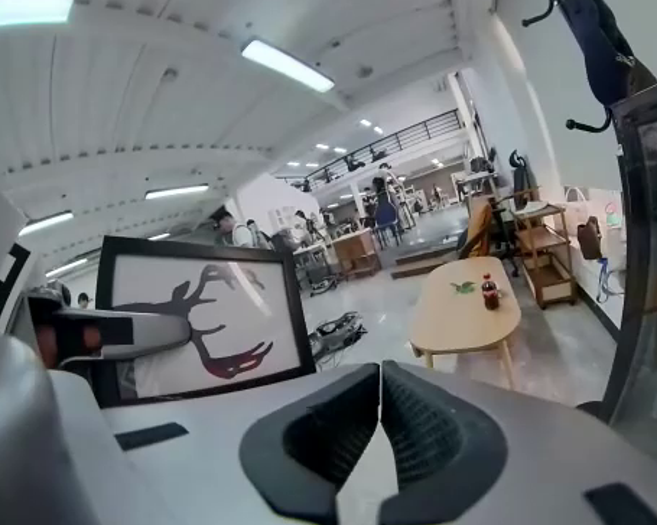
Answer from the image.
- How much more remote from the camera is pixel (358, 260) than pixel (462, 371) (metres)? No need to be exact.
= 2.8
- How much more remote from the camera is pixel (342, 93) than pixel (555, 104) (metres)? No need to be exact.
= 2.0
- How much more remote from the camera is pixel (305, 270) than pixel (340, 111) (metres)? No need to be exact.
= 1.6
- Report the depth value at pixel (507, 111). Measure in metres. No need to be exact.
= 1.5
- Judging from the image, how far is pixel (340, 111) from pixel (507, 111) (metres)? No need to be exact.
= 2.5
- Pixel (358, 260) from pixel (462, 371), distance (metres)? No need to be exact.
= 2.9
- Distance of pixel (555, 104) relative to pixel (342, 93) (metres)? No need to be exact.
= 2.9
